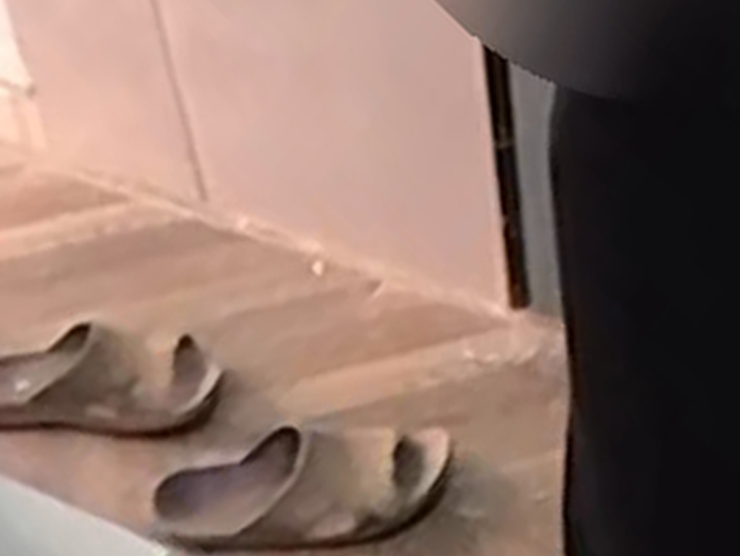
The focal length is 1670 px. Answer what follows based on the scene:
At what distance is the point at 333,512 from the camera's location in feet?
5.048

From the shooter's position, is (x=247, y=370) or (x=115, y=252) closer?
(x=247, y=370)

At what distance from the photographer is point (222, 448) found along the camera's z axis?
1.665m

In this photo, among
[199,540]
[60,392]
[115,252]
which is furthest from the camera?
[115,252]

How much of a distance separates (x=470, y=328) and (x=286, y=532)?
371 millimetres

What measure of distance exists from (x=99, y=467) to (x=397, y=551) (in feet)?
1.069

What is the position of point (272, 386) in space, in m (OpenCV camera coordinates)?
(-0.100, 0.113, 1.736)

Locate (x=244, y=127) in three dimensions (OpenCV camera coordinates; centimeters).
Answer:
(-13.0, -15.7, 177.4)

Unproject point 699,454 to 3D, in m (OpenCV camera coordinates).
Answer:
(0.152, 0.081, 0.759)

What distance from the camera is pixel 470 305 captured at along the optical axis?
182.5 cm

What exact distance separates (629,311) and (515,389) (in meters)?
0.931

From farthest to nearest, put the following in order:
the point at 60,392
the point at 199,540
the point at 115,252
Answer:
the point at 115,252
the point at 60,392
the point at 199,540

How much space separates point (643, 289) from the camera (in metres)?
0.718

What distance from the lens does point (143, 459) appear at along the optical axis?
1655 millimetres

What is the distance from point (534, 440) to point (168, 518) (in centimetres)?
35.4

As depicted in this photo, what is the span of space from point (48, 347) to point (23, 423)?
0.116 meters

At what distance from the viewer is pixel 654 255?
0.714 meters

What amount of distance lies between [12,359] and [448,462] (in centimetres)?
50.8

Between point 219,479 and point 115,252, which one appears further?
point 115,252

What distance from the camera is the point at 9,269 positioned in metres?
1.969

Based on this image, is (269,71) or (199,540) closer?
(199,540)

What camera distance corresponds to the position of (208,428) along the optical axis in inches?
66.46

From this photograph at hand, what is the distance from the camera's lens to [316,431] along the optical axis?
5.207 feet
